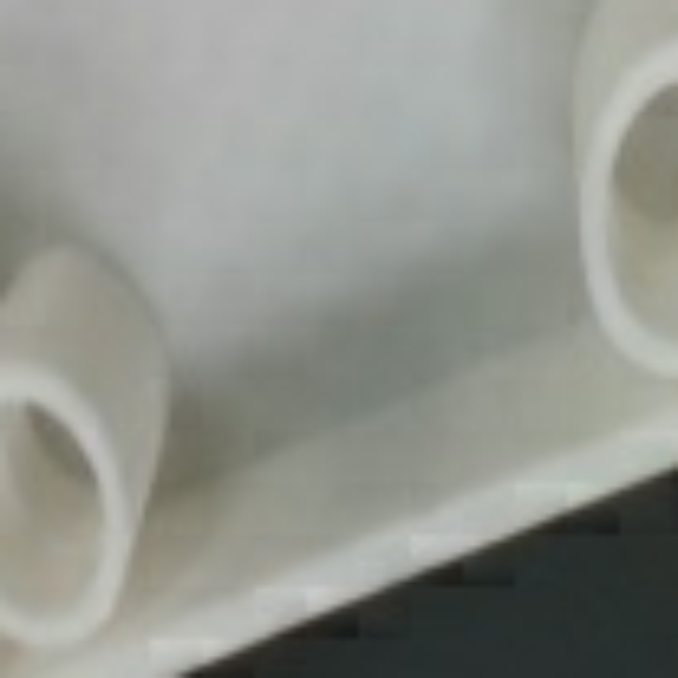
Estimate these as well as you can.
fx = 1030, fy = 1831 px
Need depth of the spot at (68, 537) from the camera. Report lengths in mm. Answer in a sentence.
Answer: The spot at (68, 537) lies at roughly 201 mm from the camera.
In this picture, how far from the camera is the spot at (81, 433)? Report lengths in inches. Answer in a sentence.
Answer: Relative to the camera, the spot at (81, 433) sits at a depth of 7.1 in.
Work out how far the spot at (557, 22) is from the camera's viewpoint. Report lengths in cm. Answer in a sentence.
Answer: The spot at (557, 22) has a depth from the camera of 17.5 cm.
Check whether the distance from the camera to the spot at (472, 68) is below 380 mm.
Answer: Yes
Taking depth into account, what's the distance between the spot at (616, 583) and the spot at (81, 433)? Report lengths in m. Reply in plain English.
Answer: Straight-line distance, the spot at (616, 583) to the spot at (81, 433): 0.106 m.
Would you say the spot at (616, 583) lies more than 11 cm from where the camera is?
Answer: Yes
